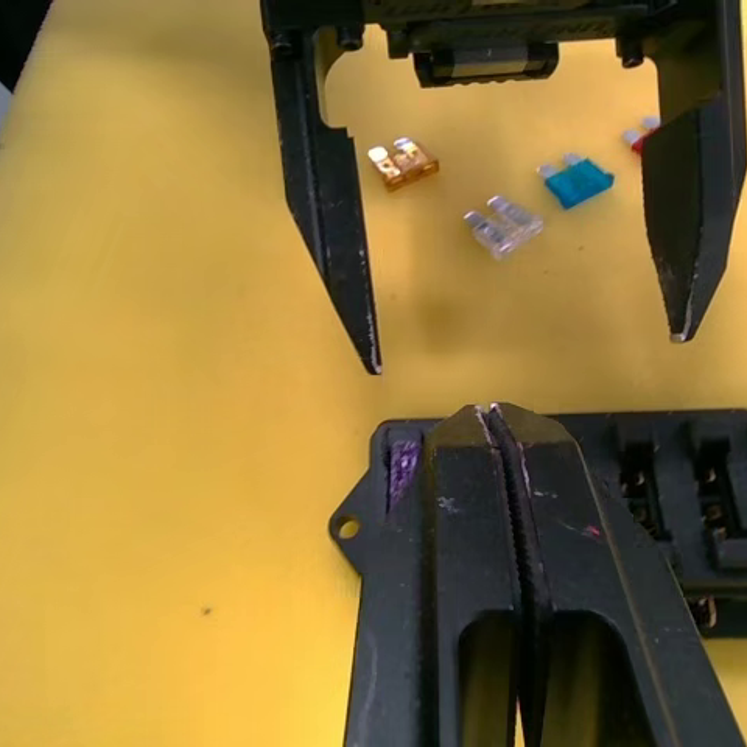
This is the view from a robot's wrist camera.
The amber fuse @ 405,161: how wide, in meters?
approximately 0.017m
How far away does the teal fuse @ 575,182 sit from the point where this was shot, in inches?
approximately 7.4in
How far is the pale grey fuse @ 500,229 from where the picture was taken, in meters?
approximately 0.183m
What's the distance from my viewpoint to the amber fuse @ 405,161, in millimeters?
approximately 191mm
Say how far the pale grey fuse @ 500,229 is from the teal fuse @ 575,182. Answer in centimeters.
approximately 2.9cm
